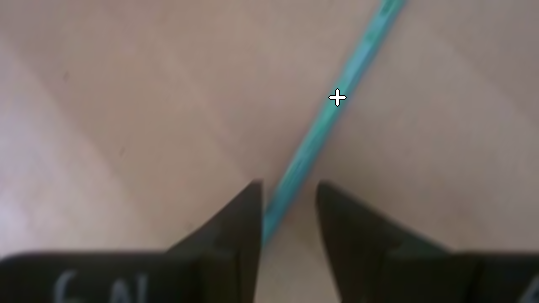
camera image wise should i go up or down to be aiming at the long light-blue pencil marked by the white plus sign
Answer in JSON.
{"result": "up"}
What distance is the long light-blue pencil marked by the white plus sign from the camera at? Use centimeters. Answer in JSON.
{"result_cm": 10.6}
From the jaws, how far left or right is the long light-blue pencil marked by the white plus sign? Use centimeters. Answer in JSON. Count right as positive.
{"right_cm": 1.6}
